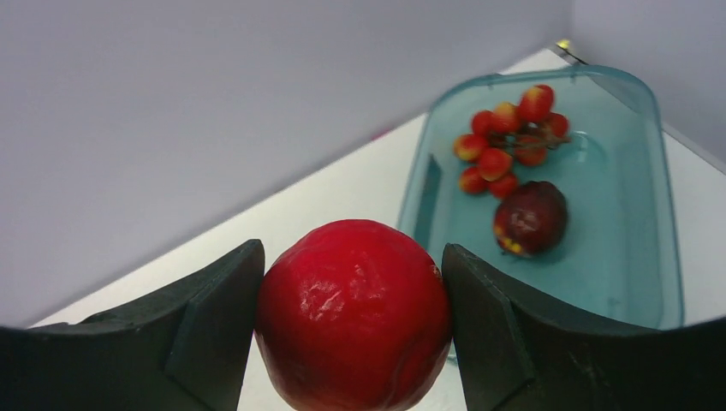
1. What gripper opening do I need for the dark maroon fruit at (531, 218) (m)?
roughly 0.080 m
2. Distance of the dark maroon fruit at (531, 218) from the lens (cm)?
roughly 38.3 cm
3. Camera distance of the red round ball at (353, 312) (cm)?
roughly 10.5 cm
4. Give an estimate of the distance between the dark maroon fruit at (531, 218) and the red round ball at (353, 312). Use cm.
roughly 33.2 cm
